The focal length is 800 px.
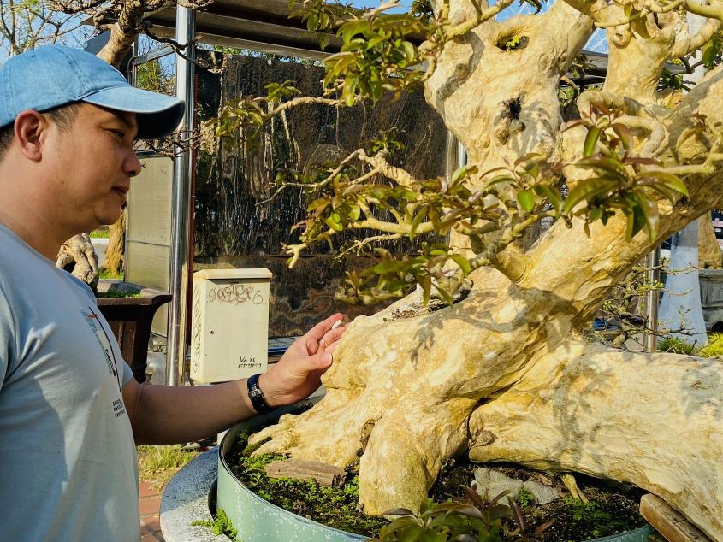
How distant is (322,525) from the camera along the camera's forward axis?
7.40ft

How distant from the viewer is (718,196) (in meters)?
2.67

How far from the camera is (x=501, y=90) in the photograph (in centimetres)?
361

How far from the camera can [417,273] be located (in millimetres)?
1701

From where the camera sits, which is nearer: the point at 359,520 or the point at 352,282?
the point at 352,282

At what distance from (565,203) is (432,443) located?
5.66 ft

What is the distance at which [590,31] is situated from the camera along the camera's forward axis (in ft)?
11.9

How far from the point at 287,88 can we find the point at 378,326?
1640mm

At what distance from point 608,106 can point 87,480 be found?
1.29 metres

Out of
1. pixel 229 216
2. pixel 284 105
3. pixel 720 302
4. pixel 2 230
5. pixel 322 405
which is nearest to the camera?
pixel 2 230

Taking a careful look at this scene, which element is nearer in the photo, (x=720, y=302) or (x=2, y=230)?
(x=2, y=230)

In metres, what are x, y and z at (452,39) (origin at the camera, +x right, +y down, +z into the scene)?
(0.39, -0.99, 3.39)

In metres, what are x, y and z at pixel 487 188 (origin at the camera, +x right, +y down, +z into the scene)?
(0.28, -0.18, 1.77)

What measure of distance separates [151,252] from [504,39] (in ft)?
13.2

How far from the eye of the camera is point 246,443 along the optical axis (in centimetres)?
322

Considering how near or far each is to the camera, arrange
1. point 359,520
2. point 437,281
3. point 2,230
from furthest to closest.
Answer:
point 359,520 > point 437,281 > point 2,230

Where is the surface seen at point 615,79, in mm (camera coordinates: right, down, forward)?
(928, -700, 2925)

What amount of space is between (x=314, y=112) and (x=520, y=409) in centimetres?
503

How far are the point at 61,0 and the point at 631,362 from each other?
4.48m

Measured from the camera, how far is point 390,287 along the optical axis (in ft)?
5.50

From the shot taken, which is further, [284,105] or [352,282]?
[284,105]

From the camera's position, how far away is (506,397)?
117 inches

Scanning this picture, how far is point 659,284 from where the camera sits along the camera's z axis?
21.3 feet
